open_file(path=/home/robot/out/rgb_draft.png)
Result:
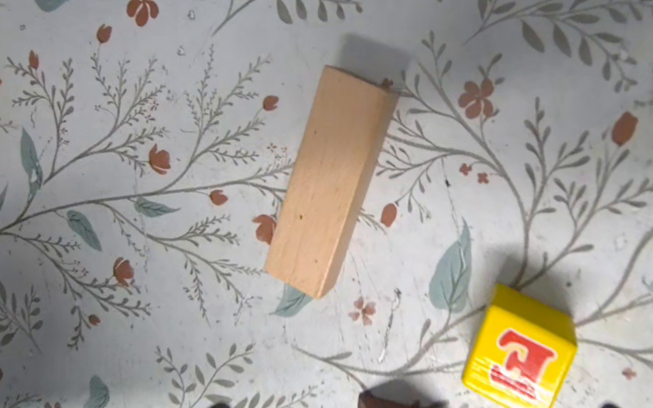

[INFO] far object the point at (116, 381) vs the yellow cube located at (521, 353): the point at (116, 381)
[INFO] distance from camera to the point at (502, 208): 15.2 centimeters
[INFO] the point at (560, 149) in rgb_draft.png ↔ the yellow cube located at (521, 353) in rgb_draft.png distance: 6.3 centimeters
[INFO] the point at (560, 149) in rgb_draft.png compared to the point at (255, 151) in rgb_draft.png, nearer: the point at (560, 149) in rgb_draft.png
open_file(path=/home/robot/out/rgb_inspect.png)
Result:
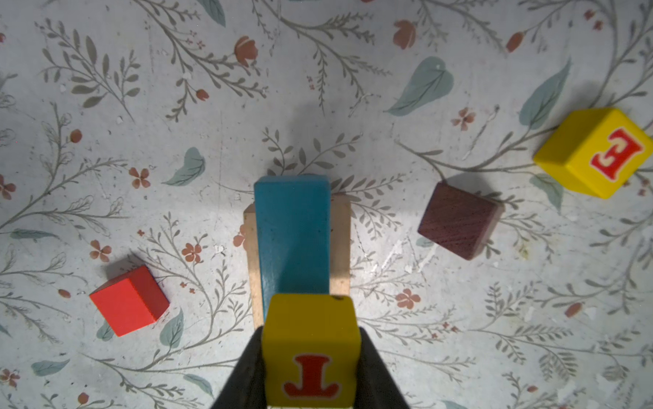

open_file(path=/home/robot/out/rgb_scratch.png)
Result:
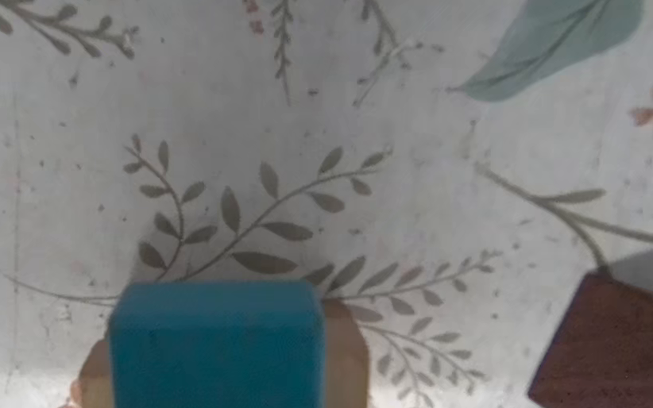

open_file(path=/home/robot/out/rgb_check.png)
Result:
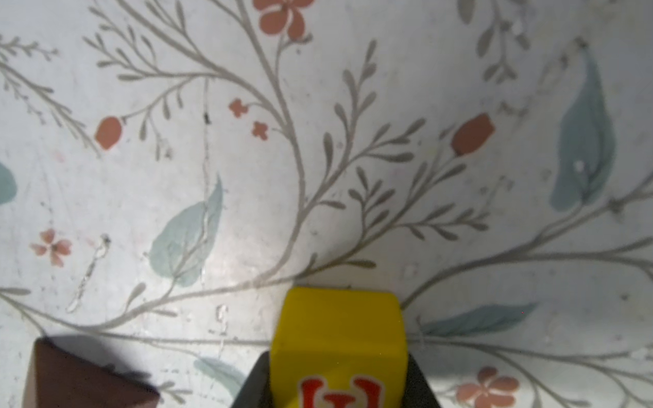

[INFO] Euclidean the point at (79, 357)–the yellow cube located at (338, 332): 8.5 centimeters
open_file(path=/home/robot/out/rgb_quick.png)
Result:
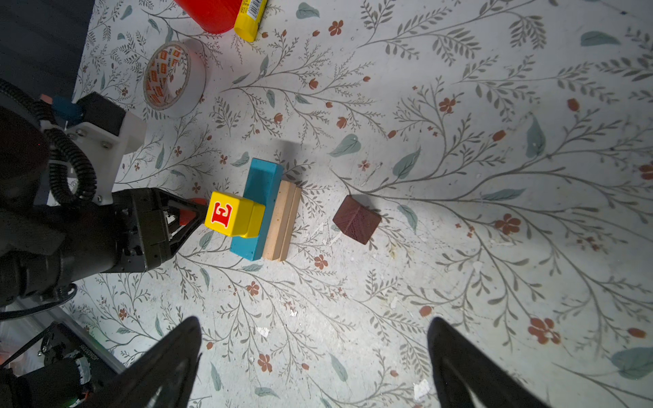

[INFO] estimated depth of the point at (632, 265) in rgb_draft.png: 13.6 centimeters
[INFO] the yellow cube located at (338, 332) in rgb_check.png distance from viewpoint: 8.0 centimeters
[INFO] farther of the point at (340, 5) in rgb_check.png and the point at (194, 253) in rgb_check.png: the point at (194, 253) in rgb_check.png
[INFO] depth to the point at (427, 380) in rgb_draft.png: 17.5 centimeters
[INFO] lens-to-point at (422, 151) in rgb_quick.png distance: 21.0 centimeters
